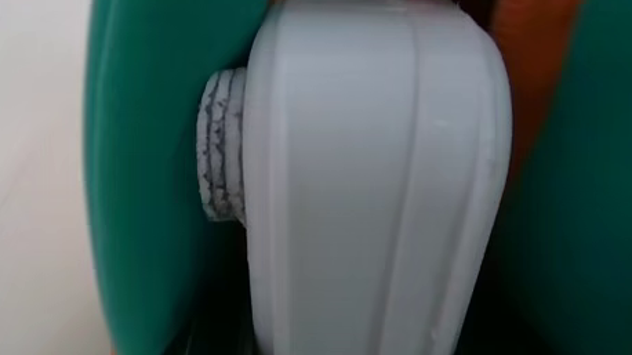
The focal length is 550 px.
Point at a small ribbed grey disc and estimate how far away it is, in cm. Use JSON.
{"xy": [224, 148], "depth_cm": 6.1}
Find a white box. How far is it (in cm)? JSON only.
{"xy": [373, 263], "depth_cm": 5.7}
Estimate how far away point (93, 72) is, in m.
0.060
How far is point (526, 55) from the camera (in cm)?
6.0
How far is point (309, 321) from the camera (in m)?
0.060
